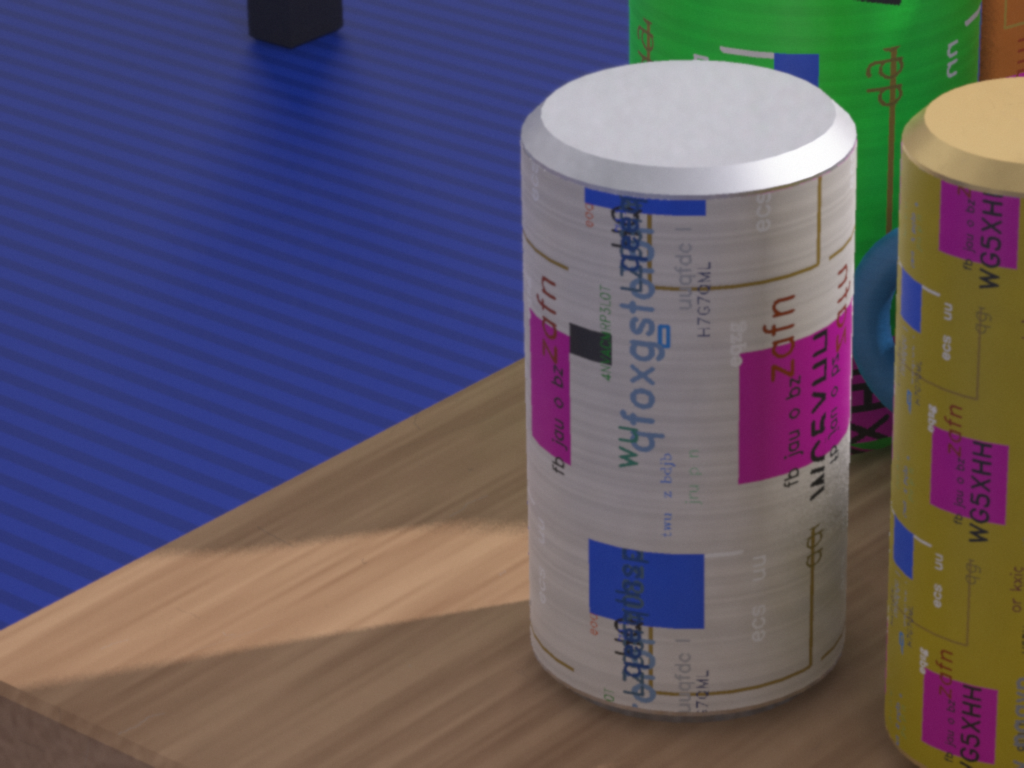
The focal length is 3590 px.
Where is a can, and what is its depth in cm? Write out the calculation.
Pixel: (688, 385)
Endpoints: (689, 60), (689, 722)
Size in the image = 722 − 60 = 662 px
Physical size ≈ 13.4 cm
Depth = focal length × physical size / size in the image = 3590 × 13.4 / 662 = 72.7 cm
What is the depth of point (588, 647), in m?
0.728
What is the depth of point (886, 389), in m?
0.809
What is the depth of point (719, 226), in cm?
68.0
